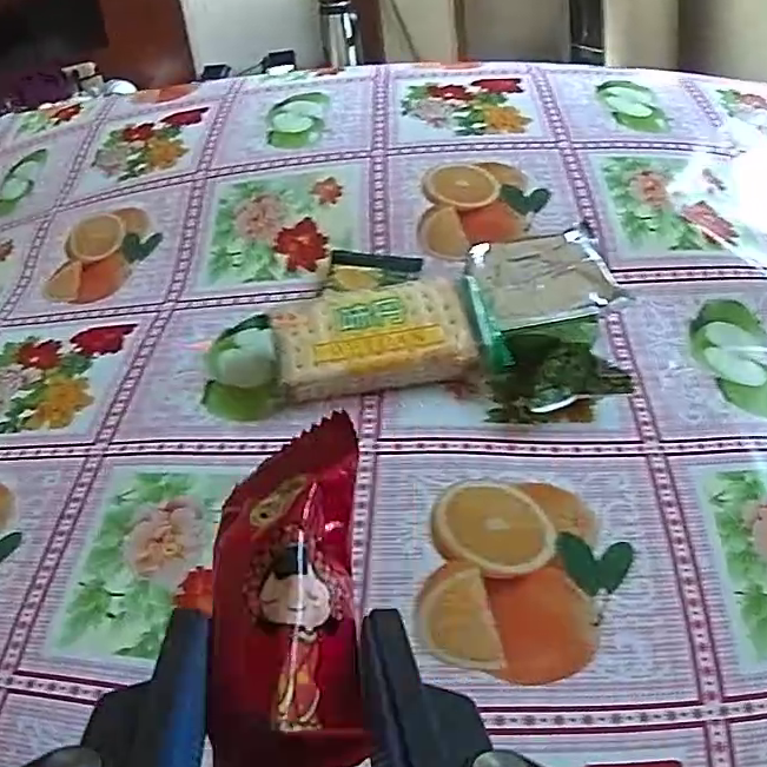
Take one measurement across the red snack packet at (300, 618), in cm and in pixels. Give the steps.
Actual size: about 2.3 cm
Endpoints: (213, 615), (356, 621)
Size in pixels = sqrt((356 - 213)^2 + (621 - 615)^2) = 143 px
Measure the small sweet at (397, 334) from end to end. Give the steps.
Actual size: about 8.7 cm
Endpoints: (276, 353), (469, 323)
Size in pixels = sqrt((469 - 276)^2 + (353 - 323)^2) = 195 px
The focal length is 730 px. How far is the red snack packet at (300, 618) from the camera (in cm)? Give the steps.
Depth = focal length * actual size / size in pixels = 730 * 2.3 / 143 = 11.7 cm
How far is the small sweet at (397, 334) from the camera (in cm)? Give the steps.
Depth = focal length * actual size / size in pixels = 730 * 8.7 / 195 = 32.6 cm
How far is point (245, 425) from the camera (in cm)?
32.2
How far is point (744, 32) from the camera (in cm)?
134.0
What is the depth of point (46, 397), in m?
0.370
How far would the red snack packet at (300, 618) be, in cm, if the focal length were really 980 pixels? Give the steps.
Depth = focal length * actual size / size in pixels = 980 * 2.3 / 143 = 15.8 cm
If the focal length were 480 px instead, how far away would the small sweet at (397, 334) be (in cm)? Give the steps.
Depth = focal length * actual size / size in pixels = 480 * 8.7 / 195 = 21.4 cm
